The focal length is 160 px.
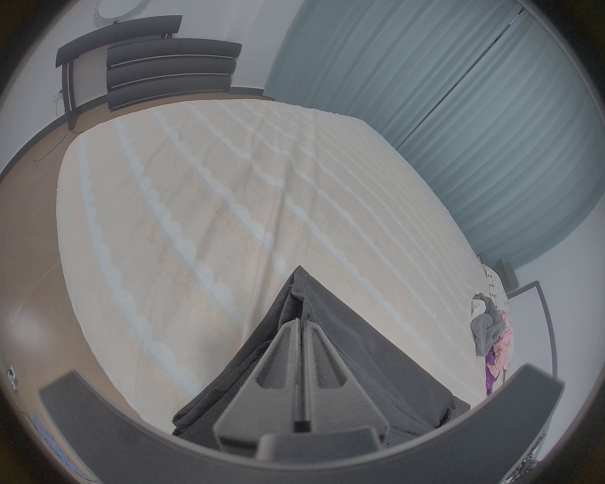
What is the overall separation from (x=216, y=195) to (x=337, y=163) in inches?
11.88

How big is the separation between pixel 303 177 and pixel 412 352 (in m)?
0.356

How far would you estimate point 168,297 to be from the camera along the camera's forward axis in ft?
0.384

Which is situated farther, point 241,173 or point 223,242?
point 241,173

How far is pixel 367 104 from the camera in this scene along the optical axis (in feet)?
3.548

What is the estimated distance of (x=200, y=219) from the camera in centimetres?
16.3

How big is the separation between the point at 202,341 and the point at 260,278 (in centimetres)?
8.3

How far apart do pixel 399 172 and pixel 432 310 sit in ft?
1.997

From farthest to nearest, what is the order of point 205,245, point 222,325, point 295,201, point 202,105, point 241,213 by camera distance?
1. point 202,105
2. point 295,201
3. point 241,213
4. point 205,245
5. point 222,325

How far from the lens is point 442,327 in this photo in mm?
269

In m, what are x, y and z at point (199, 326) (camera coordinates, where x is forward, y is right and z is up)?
(0.120, -0.090, -0.075)

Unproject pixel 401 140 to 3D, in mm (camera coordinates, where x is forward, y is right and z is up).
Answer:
(1086, 828, 841)

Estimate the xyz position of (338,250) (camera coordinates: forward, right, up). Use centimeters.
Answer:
(23.4, 5.4, -1.3)

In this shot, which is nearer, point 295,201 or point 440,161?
point 295,201

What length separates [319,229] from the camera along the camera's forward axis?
0.776 feet

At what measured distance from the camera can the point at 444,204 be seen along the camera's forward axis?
1121mm

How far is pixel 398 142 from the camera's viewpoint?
1.110m

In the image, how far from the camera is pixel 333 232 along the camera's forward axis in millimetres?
248

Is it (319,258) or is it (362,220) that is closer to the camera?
(319,258)

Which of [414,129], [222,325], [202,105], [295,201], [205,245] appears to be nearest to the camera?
[222,325]

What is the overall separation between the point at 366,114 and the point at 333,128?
101.4 cm

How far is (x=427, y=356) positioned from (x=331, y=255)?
0.879ft

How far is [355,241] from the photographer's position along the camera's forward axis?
262 millimetres
